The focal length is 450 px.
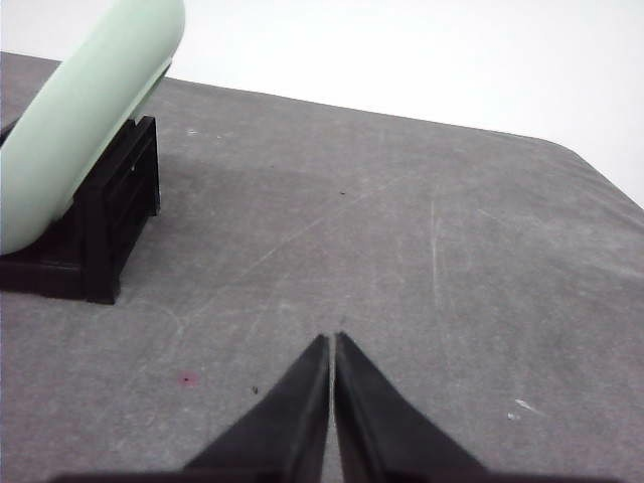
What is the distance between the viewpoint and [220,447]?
0.072 metres

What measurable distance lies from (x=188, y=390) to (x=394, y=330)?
0.135 meters

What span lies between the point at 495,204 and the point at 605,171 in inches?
14.39

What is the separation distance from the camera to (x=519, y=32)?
2.081 ft

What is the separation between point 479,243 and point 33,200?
346 mm

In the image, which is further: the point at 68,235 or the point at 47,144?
the point at 68,235

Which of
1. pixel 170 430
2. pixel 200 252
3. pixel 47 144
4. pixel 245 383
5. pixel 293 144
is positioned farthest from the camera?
pixel 293 144

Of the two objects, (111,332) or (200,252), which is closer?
(111,332)

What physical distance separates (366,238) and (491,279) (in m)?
0.108

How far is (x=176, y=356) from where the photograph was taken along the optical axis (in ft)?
0.839

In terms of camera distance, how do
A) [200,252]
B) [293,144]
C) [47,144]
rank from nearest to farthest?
1. [47,144]
2. [200,252]
3. [293,144]

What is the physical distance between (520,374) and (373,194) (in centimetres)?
23.3

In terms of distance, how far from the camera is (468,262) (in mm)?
390

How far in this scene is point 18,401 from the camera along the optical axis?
0.712 feet

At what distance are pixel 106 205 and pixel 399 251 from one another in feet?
0.749

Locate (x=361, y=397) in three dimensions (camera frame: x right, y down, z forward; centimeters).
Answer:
(0.6, 3.0, 8.7)

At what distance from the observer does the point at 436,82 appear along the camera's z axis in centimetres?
67.0

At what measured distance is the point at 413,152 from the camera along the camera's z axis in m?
0.588

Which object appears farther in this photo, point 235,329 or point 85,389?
point 235,329

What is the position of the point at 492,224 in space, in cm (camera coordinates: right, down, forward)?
(16.2, -1.5, 45.6)

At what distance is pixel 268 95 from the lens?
683mm

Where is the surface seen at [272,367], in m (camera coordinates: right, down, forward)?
(-0.034, 0.073, 0.261)

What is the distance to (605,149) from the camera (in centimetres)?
71.9
